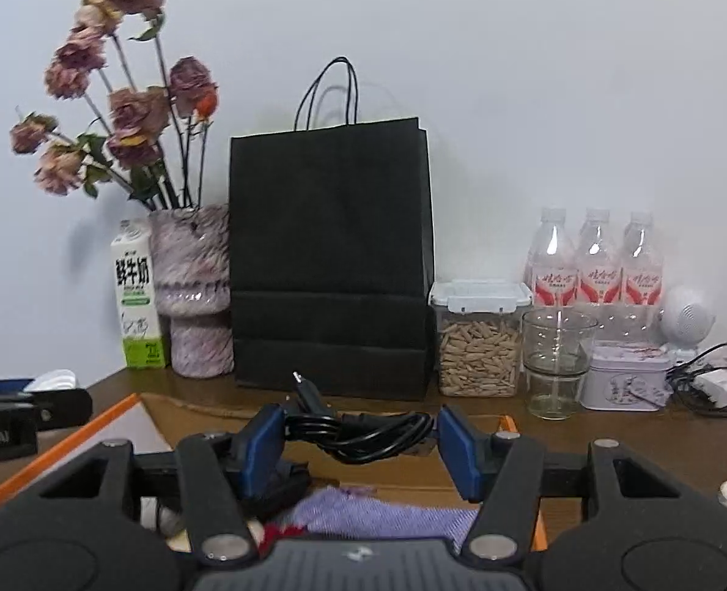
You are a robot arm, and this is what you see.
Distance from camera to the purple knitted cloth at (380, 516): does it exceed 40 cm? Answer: no
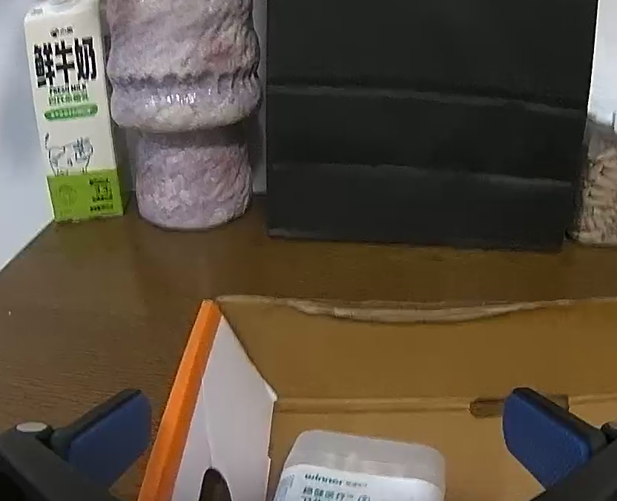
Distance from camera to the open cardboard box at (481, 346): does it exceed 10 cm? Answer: yes
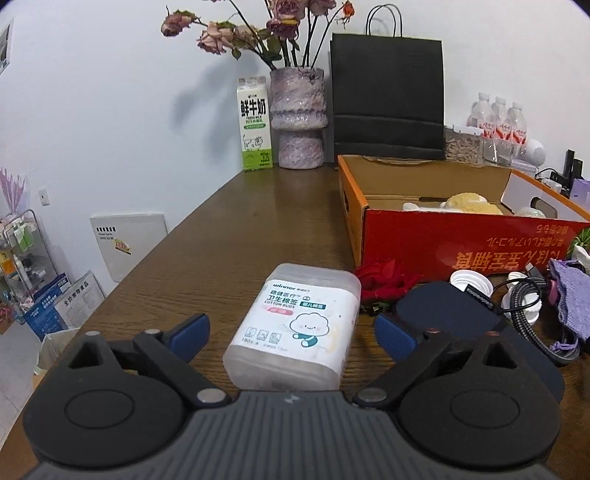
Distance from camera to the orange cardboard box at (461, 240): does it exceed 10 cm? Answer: yes
